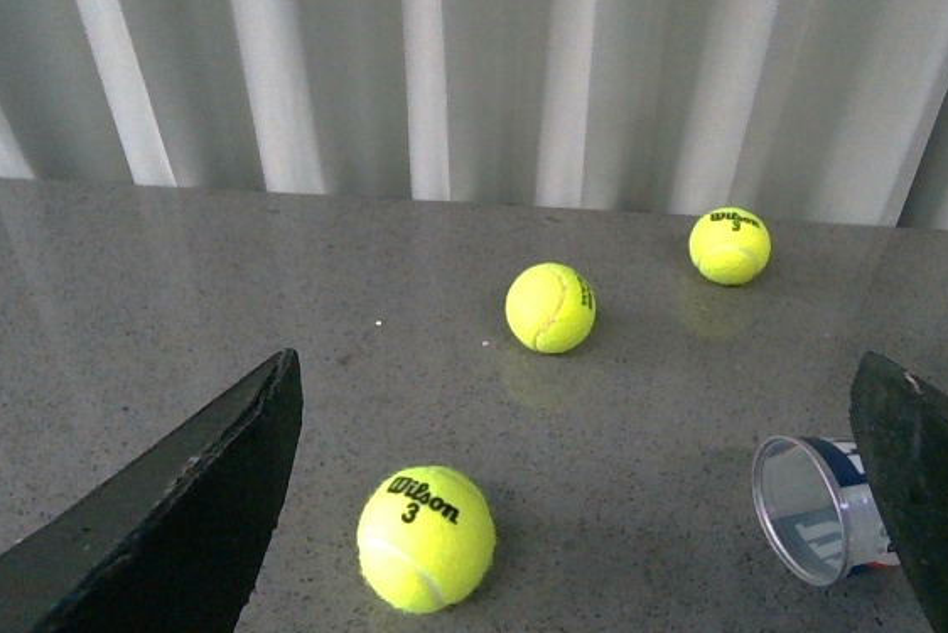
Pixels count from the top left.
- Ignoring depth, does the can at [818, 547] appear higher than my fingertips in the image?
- No.
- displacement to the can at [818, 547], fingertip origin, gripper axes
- 0.17 meters to the right; 0.27 meters down; 0.16 meters forward.
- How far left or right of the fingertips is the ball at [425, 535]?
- 0.05 meters to the left.
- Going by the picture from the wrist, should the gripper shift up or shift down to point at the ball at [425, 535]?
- Down.
